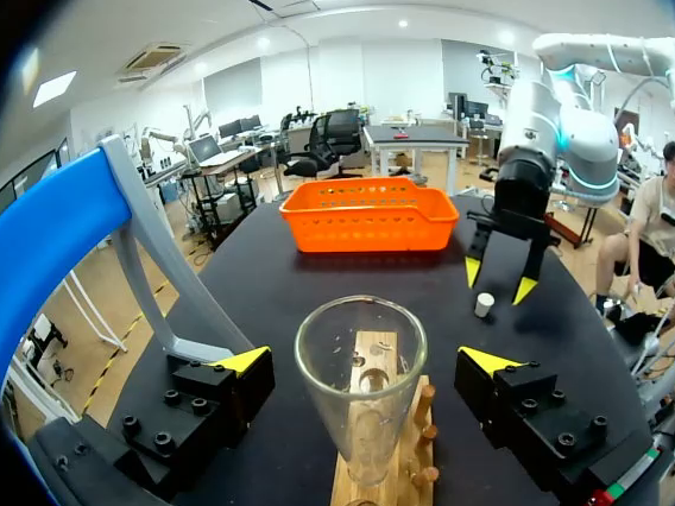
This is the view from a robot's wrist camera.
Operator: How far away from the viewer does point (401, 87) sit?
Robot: about 407 cm
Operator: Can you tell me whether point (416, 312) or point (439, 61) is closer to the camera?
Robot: point (416, 312)
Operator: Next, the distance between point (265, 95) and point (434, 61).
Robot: about 359 cm
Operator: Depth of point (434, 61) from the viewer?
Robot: about 366 cm
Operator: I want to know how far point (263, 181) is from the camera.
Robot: about 373 cm
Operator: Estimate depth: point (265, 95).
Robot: about 457 cm
